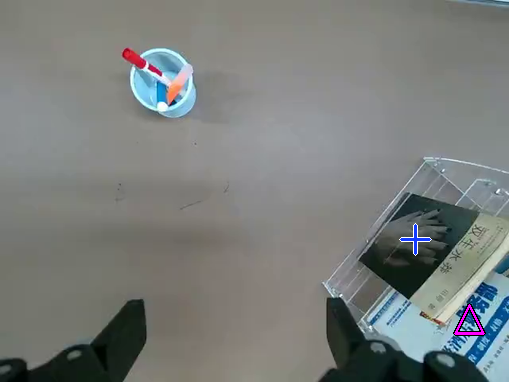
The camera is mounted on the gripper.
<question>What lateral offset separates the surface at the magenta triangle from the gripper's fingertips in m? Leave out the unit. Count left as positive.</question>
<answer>-0.288</answer>
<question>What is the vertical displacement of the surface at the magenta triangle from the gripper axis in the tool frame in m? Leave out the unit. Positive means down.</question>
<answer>+0.139</answer>
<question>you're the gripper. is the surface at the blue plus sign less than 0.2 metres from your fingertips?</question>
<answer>No</answer>
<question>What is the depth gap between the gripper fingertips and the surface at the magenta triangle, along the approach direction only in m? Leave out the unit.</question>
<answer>0.231</answer>
